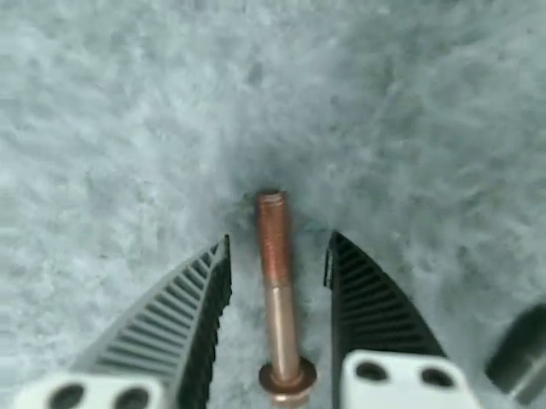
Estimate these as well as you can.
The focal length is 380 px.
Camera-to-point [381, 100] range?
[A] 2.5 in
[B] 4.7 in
B
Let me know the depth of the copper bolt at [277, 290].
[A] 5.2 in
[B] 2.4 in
A
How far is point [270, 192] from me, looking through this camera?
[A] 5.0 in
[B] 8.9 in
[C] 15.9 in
A
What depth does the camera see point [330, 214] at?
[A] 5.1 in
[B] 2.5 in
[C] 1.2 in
A
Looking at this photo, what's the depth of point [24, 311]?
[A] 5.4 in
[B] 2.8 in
A
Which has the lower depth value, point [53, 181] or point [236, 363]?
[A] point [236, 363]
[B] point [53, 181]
B
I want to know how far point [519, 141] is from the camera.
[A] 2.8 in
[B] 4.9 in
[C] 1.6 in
B
